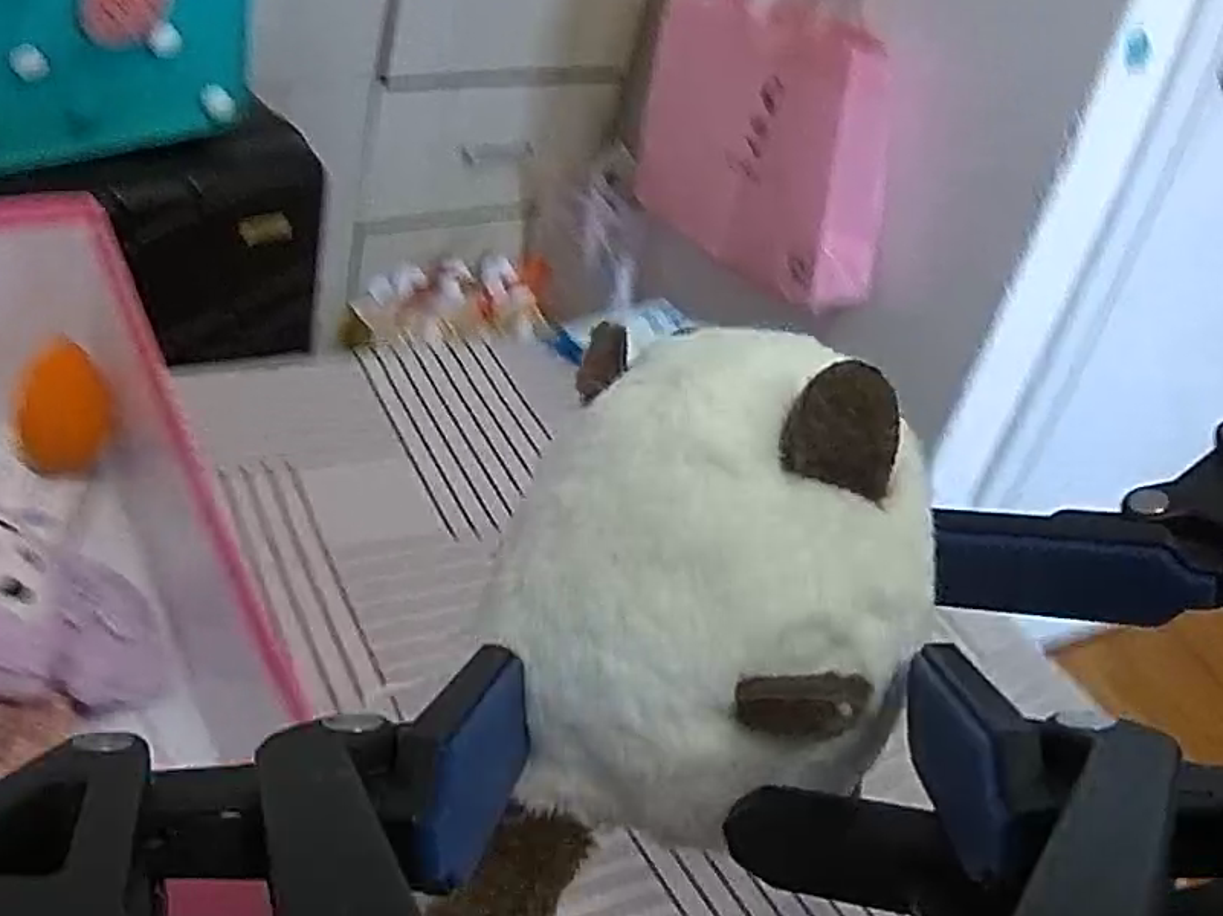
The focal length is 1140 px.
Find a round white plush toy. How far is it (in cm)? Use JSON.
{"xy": [716, 561], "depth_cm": 13.1}
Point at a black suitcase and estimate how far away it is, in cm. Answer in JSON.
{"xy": [216, 223], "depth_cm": 93.0}
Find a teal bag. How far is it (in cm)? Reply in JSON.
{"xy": [72, 23], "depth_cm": 77.6}
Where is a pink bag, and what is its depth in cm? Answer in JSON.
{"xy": [767, 99], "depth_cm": 112.4}
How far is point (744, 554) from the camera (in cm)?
13.1
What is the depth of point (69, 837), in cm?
8.1
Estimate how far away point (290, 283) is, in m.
1.026
